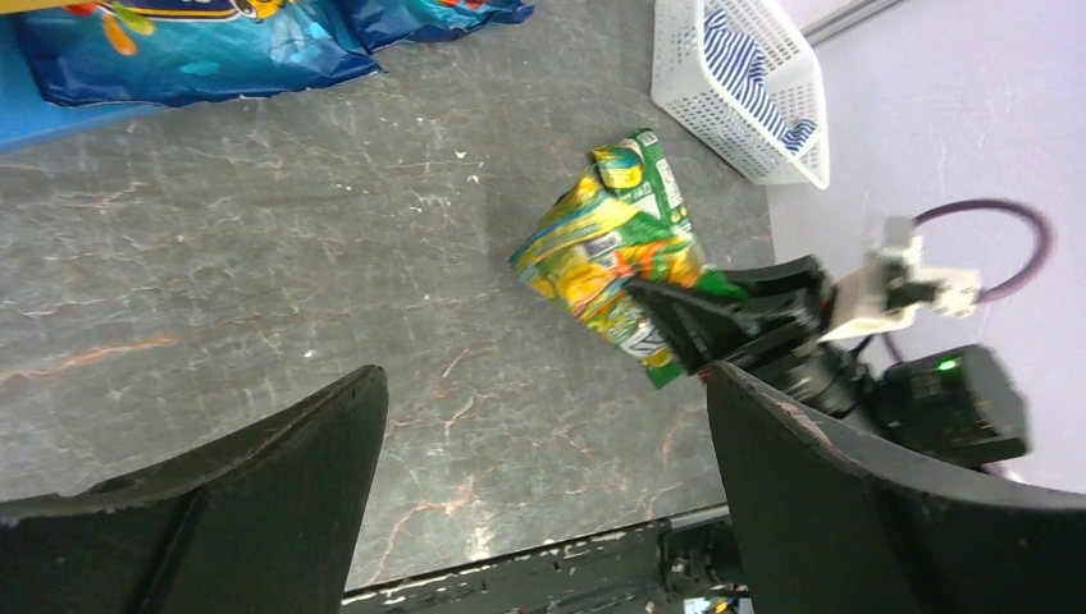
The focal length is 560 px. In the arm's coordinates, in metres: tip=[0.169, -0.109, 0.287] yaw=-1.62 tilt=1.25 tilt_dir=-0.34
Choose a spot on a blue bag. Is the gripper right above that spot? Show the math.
Blue bag: at (164, 51)
Where the gripper would land: (261, 425)
Error right in the image ~ -0.089 m
Error up in the image ~ 0.208 m
Image right, in the arm's axes = (cos(yaw), sin(yaw)) = (cos(-1.62), sin(-1.62)) = (-0.049, -0.999)
Image up, in the arm's axes = (-sin(yaw), cos(yaw)) = (0.999, -0.049)
Move = error right * image right + error up * image up = -0.089 * (-0.049, -0.999) + 0.208 * (0.999, -0.049) = (0.212, 0.079) m
Goal = tip + move = (0.169, -0.109) + (0.212, 0.079) = (0.381, -0.030) m
Distance to move = sqrt(0.212**2 + 0.079**2) = 0.226 m
Lined up (within 0.02 m)? 0.226 >= 0.02, so no
